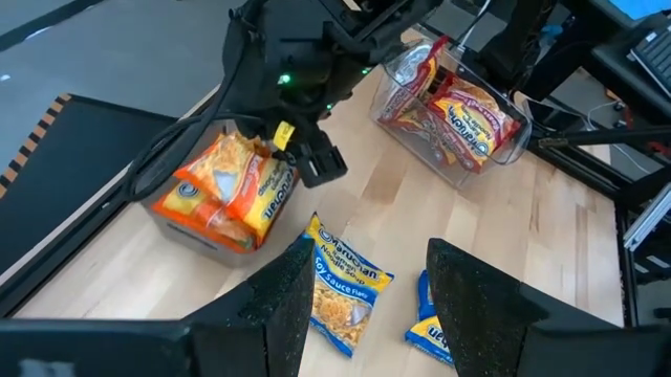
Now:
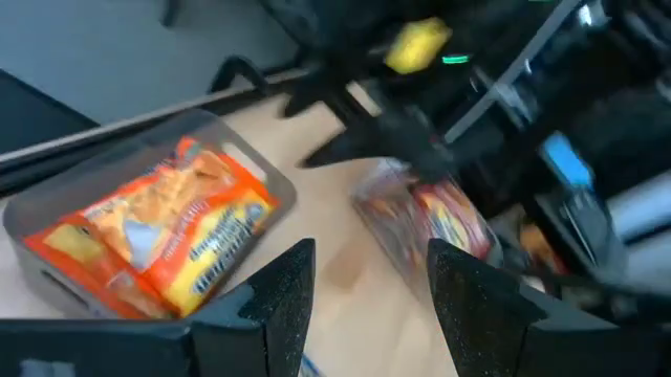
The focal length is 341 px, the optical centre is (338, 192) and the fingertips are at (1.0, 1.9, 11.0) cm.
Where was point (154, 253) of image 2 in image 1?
[235, 192]
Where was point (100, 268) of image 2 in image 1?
[199, 216]
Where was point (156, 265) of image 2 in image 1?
[237, 200]
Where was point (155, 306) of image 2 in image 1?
[240, 233]
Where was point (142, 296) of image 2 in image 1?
[230, 228]
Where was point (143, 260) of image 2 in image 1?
[228, 196]
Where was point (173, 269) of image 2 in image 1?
[248, 203]
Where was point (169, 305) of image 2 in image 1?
[249, 229]
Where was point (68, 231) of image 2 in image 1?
[176, 195]
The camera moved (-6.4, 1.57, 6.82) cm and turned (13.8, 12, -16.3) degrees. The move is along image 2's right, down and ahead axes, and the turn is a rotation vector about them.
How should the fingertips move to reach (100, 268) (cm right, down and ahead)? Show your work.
In image 1: (199, 216)
Lens distortion: too large to triangulate
Depth ≈ 23.3 cm
Right of the camera ≈ -16.5 cm
Down from the camera ≈ 5.3 cm
From the fingertips = (right, down, depth) - fingertips = (-16.5, 5.3, 23.3) - (1.0, 1.9, 11.0) = (-17.5, 3.4, 12.3) cm
Between the fingers? no
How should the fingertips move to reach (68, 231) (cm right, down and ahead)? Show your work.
In image 1: (176, 195)
Lens distortion: too large to triangulate
Depth ≈ 23.2 cm
Right of the camera ≈ -18.7 cm
Down from the camera ≈ 2.8 cm
From the fingertips = (right, down, depth) - fingertips = (-18.7, 2.8, 23.2) - (1.0, 1.9, 11.0) = (-19.7, 0.9, 12.2) cm
Between the fingers? no
